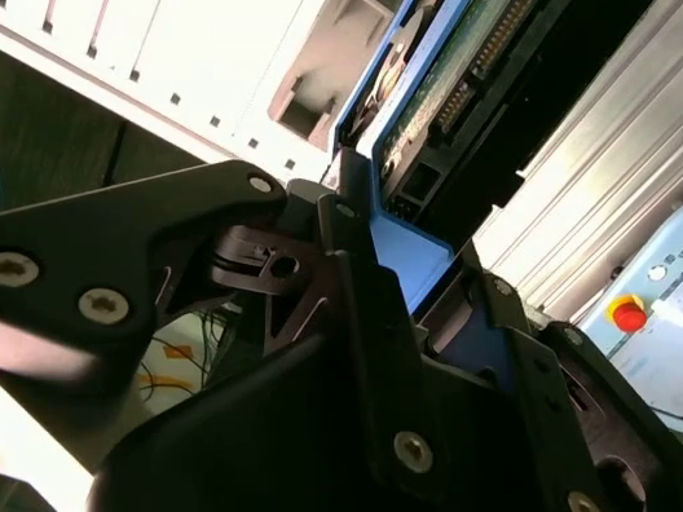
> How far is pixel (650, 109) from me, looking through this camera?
approximately 0.438 meters
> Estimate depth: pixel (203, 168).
approximately 0.105 meters
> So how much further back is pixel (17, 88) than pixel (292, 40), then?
approximately 0.874 meters
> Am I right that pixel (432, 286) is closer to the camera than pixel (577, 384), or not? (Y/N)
N
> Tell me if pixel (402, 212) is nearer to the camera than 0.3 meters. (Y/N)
Y
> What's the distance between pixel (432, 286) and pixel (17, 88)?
approximately 1.508 meters
